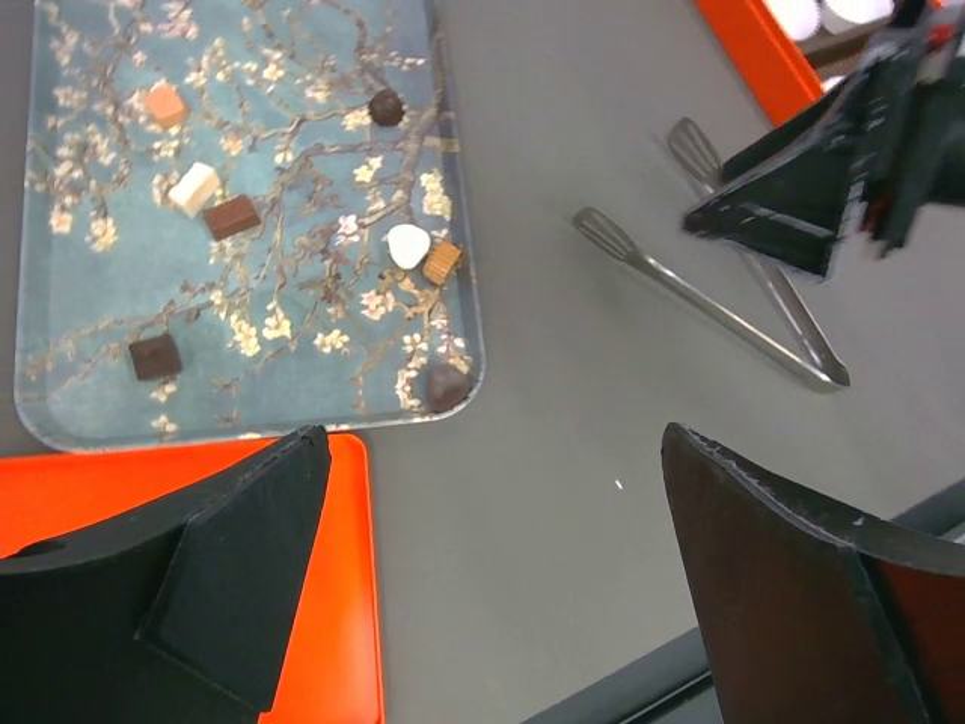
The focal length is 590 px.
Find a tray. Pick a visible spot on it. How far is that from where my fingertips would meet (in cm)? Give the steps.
Where the fingertips would meet: pixel (493, 439), depth ≈ 14.9 cm
Tray: pixel (293, 317), depth ≈ 42.9 cm
Forward = object depth - fingertip depth = 42.9 - 14.9 = 28.0 cm
Right of the fingertips ≈ -14.5 cm
Down from the fingertips ≈ -5.2 cm
Straight-line distance = √(forward² + right² + down²) = √(28.0² + (-14.5)² + (-5.2)²) = 32.0 cm
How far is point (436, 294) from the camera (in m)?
0.458
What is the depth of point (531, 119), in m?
0.518
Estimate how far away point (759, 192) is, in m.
0.276
